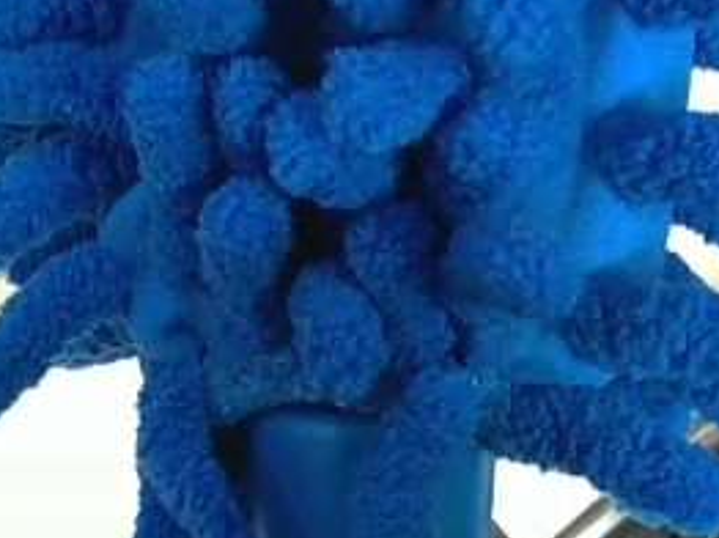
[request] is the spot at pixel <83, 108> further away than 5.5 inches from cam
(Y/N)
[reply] N.
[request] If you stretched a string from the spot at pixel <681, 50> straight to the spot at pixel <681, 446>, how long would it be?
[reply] 1.3 inches.
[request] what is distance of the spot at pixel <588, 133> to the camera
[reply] 3.6 inches.
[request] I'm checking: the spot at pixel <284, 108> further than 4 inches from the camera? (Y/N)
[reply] N.
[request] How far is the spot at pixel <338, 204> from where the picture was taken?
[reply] 3.4 inches.
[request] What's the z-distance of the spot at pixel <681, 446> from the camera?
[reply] 3.5 inches.
